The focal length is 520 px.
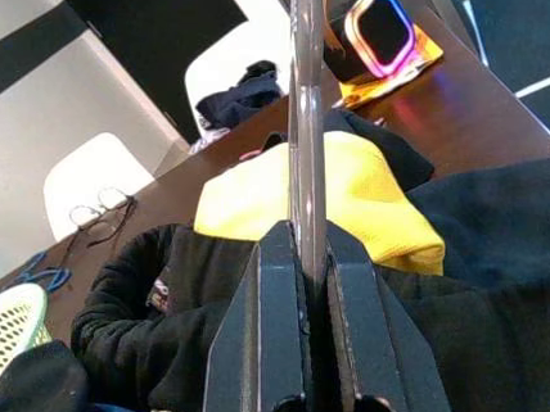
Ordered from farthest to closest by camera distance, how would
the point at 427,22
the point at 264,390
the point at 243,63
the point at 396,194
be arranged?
1. the point at 243,63
2. the point at 427,22
3. the point at 396,194
4. the point at 264,390

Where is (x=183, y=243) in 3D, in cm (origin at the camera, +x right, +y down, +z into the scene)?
(-4.5, 1.8, 25.4)

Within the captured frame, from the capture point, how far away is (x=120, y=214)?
2.724 ft

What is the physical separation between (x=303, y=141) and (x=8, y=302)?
48.7cm

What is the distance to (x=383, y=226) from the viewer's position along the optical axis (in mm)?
211

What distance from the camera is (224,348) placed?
7.6 centimetres

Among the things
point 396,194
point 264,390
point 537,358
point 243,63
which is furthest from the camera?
point 243,63

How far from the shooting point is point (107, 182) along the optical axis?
40.09 inches

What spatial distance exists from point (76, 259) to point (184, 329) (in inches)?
25.19

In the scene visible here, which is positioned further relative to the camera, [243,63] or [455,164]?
[243,63]

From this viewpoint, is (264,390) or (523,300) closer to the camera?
(264,390)

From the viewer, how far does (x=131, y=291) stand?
29.4cm

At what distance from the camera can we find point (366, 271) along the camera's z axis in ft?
0.28

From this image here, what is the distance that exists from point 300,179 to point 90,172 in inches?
39.55

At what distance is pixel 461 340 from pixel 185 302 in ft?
0.41

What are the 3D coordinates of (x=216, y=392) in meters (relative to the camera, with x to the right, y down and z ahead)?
(-0.008, 0.024, 0.070)

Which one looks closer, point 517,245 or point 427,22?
point 517,245

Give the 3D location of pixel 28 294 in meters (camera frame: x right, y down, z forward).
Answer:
(-0.224, 0.080, 0.480)

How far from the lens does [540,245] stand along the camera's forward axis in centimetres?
25.3

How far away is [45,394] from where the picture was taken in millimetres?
237

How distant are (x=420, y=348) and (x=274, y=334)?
20mm

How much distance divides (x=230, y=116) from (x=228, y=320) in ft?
3.23

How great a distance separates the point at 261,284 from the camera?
8.3cm
